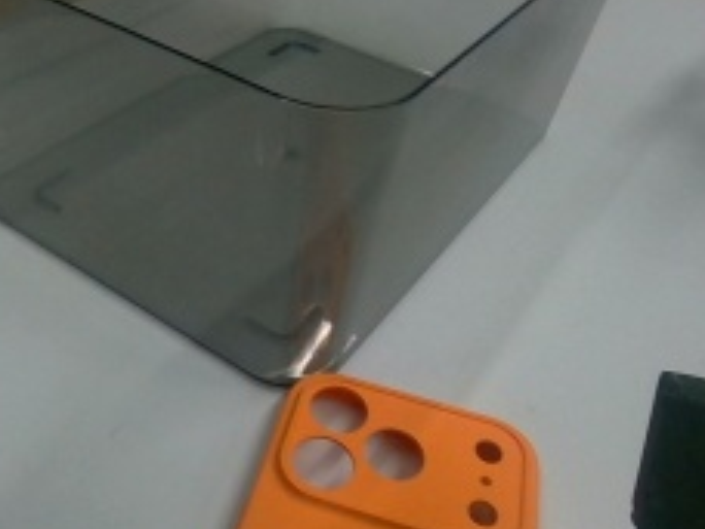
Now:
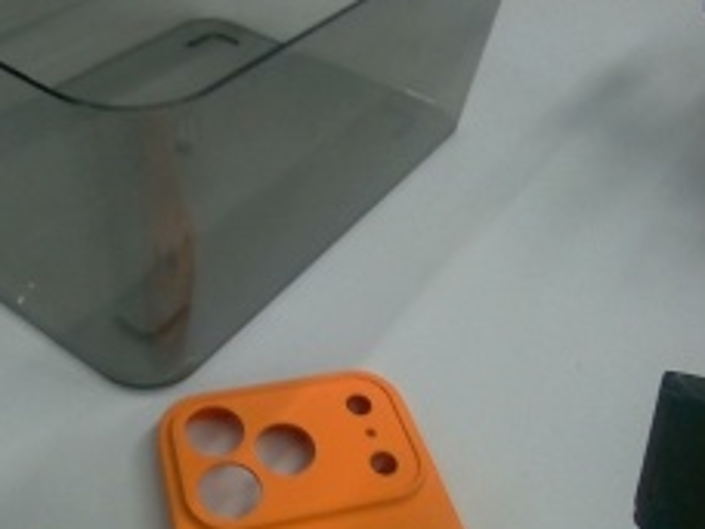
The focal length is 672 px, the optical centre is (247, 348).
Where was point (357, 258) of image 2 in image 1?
[466, 260]
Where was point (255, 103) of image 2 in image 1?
[429, 105]
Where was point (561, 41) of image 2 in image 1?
[629, 48]
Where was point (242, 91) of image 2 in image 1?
[425, 92]
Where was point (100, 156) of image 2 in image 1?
[299, 155]
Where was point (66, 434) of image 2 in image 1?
[212, 433]
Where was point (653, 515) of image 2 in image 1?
on the gripper
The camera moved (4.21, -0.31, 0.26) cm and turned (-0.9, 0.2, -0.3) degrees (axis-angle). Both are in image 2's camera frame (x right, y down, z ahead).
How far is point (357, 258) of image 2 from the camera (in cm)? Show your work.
In image 1: (466, 260)
Lens distortion: small
With the camera's turn undone = (466, 260) rotated by (0.9, -0.2, 0.3) degrees = (464, 250)
Disparity in x = 464 - 357 = 107 px
Pixels from centre = 464 - 247 = 217 px
Depth = (focal length · move right - pixels from centre · move ahead) / disparity = (672 · 4.21 - 217 · 0.26) / 107 = (2829.12 - 56.42) / 107 = 2772.7 / 107 = 25.9 cm
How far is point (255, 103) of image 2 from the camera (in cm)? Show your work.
In image 1: (429, 105)
Lens distortion: small
With the camera's turn undone = (429, 105) rotated by (0.9, -0.2, 0.3) degrees = (429, 94)
Disparity in x = 429 - 255 = 174 px
Pixels from centre = 429 - 247 = 182 px
Depth = (focal length · move right - pixels from centre · move ahead) / disparity = (672 · 4.21 - 182 · 0.26) / 174 = (2829.12 - 47.32) / 174 = 2781.8 / 174 = 16.0 cm
